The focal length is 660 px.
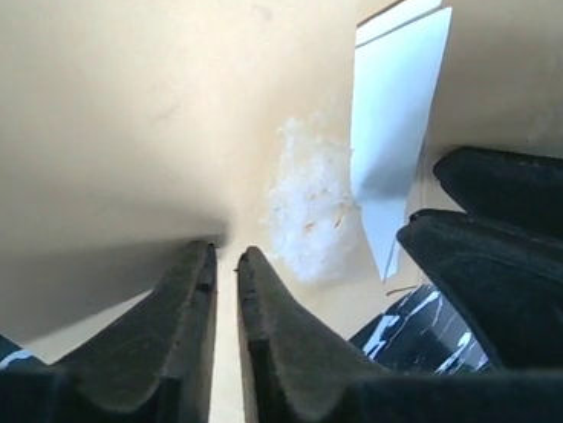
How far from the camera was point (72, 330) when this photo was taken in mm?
137

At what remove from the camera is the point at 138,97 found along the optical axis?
104mm

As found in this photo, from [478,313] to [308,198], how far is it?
5.2 cm

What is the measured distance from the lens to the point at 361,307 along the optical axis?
0.786 feet

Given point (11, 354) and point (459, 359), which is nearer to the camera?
point (11, 354)

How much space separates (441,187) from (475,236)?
3.8 cm

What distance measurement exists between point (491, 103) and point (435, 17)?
6.0 centimetres

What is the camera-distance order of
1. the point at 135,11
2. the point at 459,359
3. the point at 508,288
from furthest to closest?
the point at 459,359
the point at 508,288
the point at 135,11

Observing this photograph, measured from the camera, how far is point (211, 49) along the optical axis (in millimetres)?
108

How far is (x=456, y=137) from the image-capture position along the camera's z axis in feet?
0.642

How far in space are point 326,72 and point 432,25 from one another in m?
0.030

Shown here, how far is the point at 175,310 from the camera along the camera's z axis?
0.103 metres

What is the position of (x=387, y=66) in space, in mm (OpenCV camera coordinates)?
(23, -32, 146)

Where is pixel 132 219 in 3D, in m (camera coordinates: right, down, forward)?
(-0.028, 0.001, 0.124)

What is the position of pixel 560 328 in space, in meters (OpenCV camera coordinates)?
(0.064, 0.027, 0.159)

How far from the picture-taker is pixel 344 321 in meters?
0.239

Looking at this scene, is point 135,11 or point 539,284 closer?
point 135,11

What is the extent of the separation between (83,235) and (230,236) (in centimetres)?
4.1

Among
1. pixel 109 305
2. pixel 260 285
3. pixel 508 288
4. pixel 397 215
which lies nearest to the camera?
pixel 260 285

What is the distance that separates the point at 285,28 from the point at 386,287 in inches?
5.69

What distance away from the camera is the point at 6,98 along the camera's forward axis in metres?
0.088

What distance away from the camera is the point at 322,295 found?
8.24 inches

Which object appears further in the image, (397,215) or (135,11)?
(397,215)
